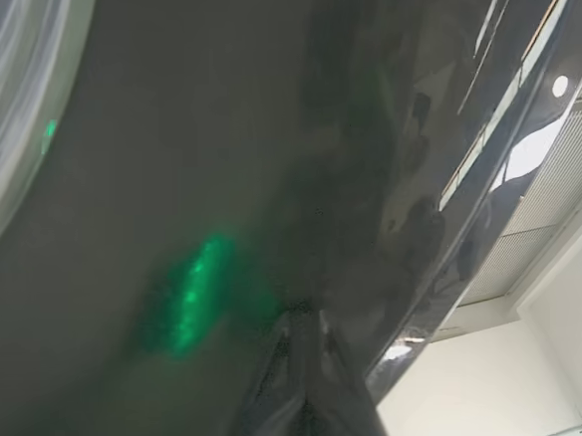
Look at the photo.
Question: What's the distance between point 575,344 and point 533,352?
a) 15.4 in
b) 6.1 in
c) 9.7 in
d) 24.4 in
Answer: c) 9.7 in

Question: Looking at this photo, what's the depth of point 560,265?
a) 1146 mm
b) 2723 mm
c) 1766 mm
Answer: b) 2723 mm

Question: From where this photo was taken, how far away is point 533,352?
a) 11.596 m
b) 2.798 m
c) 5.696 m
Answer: b) 2.798 m

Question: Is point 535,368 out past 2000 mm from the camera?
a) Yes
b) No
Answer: a) Yes

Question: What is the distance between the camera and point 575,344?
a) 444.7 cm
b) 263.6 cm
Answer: b) 263.6 cm

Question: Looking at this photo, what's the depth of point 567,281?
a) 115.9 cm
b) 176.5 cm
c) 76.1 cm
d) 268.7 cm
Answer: d) 268.7 cm

